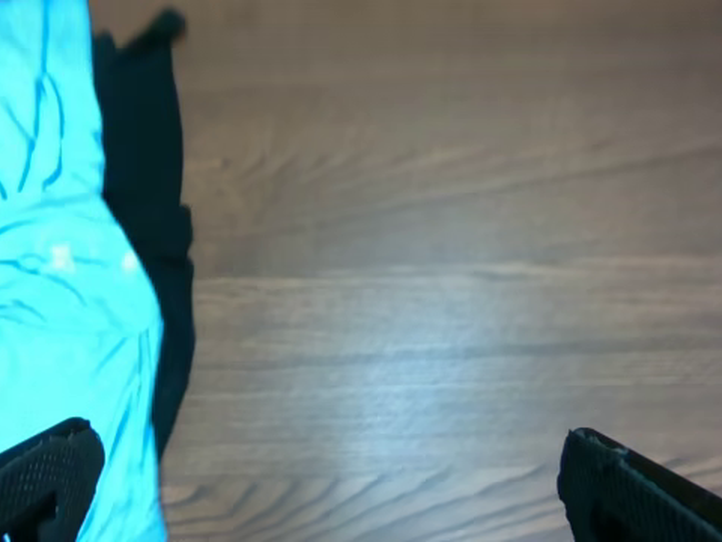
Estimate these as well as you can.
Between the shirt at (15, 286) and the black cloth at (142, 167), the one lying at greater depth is the black cloth.
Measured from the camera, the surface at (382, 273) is 41.8 cm away.
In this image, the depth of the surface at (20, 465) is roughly 6.9 cm.
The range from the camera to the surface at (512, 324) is 40.9 cm.
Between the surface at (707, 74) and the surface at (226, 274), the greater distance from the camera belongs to the surface at (707, 74).
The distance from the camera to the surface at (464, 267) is 42.5 cm.
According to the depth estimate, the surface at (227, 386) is 37.5 cm from the camera.
